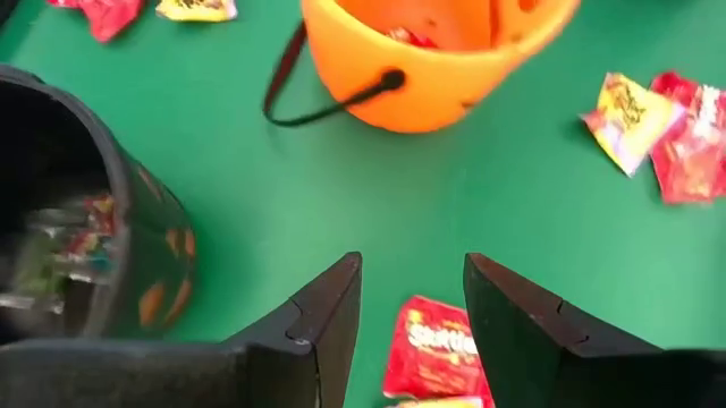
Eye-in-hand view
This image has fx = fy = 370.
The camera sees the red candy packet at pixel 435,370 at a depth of 27.1 centimeters.
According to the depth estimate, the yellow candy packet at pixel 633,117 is 33.1 centimeters from the camera.
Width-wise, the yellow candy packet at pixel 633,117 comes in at 6.6 centimeters.
